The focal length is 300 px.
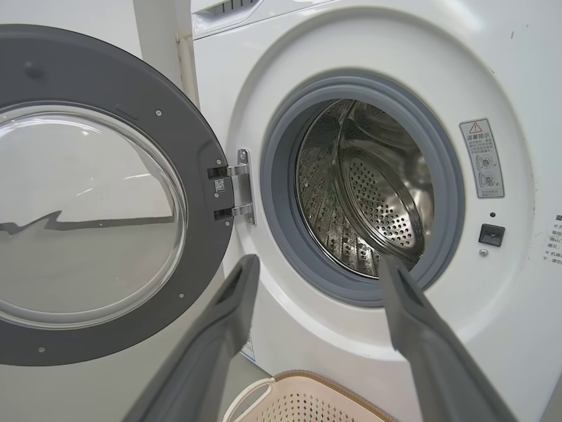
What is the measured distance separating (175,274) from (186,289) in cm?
3.8

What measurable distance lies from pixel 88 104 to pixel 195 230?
0.229 meters

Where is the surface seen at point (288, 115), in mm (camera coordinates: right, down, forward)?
(11, -143, 473)

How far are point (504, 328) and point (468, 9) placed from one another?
0.326 m

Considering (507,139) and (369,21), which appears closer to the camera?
(507,139)

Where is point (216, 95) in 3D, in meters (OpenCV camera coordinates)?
(-0.110, -0.198, 0.552)

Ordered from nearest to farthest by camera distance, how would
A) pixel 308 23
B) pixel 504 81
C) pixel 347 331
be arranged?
pixel 504 81 → pixel 308 23 → pixel 347 331

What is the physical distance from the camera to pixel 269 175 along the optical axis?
0.543 meters

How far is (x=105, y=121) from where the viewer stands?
441mm

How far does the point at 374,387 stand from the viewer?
459 mm

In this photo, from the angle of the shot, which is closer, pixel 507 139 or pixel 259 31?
pixel 507 139

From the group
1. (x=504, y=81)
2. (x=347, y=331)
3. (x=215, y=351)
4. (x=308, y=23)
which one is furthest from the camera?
(x=347, y=331)

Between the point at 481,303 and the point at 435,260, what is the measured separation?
72 mm

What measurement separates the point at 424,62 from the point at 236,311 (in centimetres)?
34.5

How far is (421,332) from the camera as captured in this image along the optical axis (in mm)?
71

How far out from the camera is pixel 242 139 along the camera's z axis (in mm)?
567

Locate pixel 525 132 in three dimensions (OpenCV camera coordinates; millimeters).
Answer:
(221, -72, 258)

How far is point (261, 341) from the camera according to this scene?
67.1cm

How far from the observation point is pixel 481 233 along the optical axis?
0.314 metres

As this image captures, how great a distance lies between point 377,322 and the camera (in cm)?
44.9

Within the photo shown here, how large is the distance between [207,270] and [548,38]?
54.9cm

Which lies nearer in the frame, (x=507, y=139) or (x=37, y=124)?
(x=507, y=139)

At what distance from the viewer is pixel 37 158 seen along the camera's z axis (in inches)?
15.97
